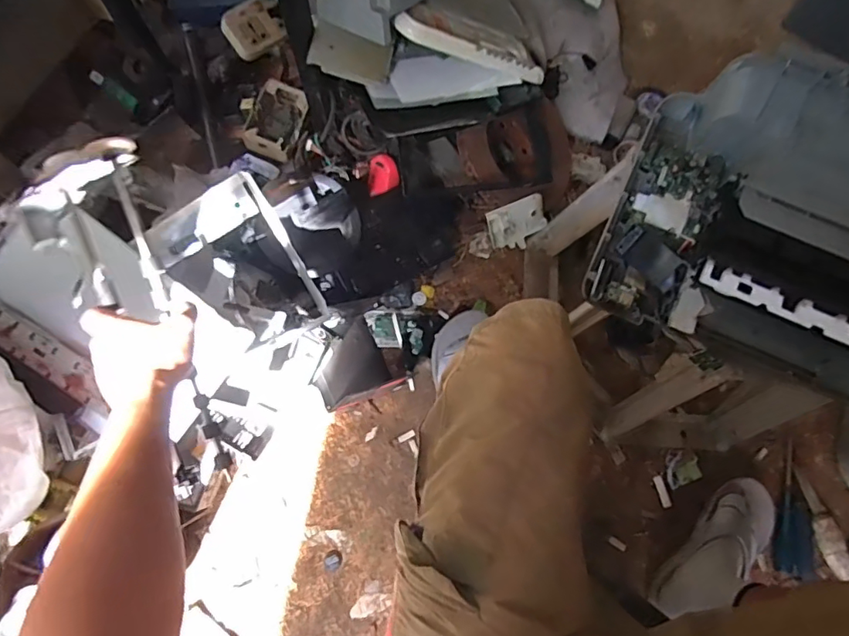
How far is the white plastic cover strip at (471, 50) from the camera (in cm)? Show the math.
Edges: (395, 19), (543, 69)
True size: about 23.4 cm
Size in pixels = sqrt((543 - 395)^2 + (69 - 19)^2) = 156 px
Focal length: about 520 px
Distance from the camera = focal length * true size / size in pixels = 520 * 23.4 / 156 = 78.0 cm
